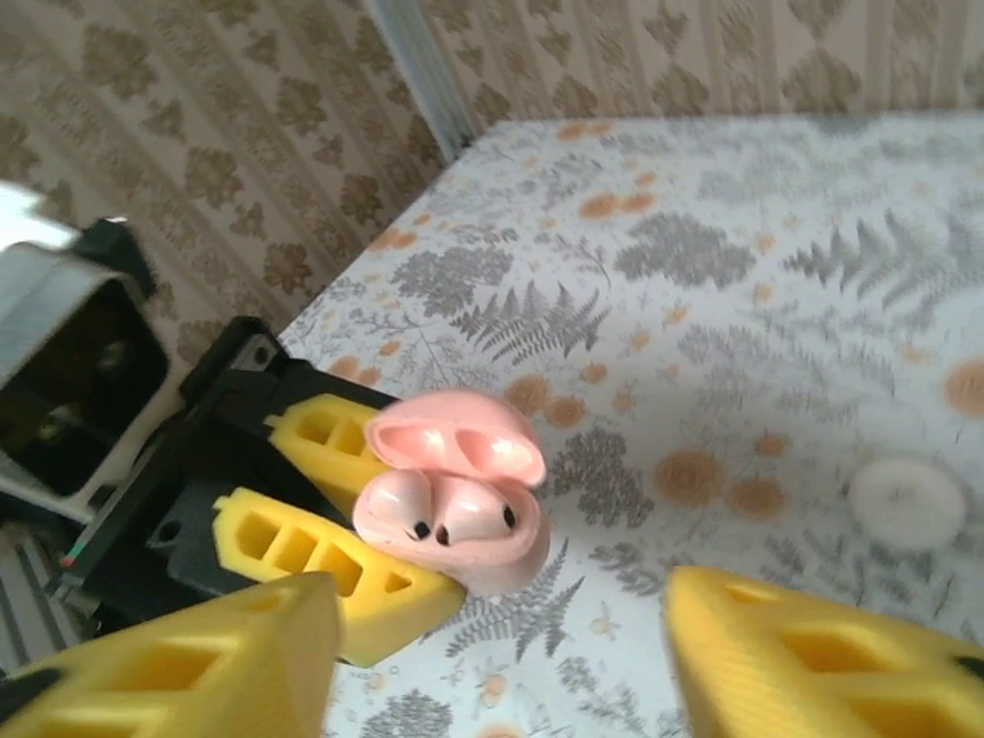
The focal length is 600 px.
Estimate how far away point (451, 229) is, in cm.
69.6
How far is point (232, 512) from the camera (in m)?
0.15
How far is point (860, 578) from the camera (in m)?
0.30
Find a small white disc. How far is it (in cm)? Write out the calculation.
Pixel: (907, 498)
Opposite edges: (885, 547), (927, 463)
Apparent size = sqrt((927 - 885)^2 + (547 - 463)^2) = 94 px
Physical size: about 4.9 cm
Depth = focal length * physical size / apparent size = 600 * 4.9 / 94 = 31.3 cm
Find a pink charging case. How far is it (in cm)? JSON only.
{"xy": [469, 531], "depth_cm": 13.6}
